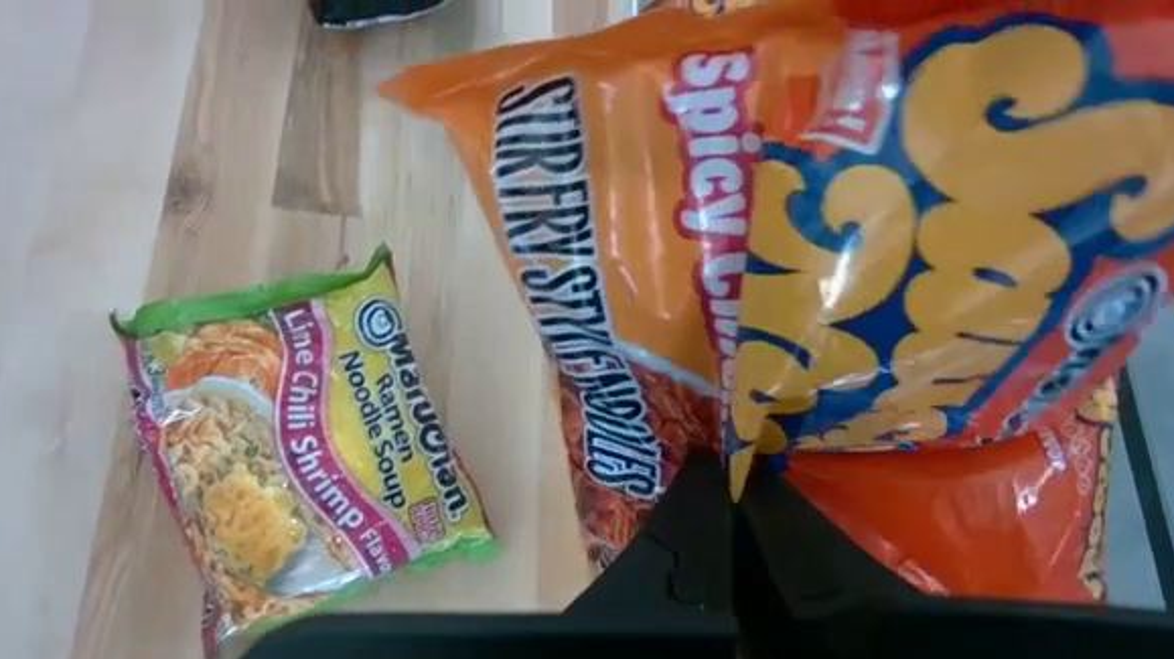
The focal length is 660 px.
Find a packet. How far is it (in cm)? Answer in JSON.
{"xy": [317, 485], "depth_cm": 25.0}
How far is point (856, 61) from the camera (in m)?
0.080
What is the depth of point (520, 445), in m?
0.317
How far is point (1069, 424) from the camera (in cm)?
10.5
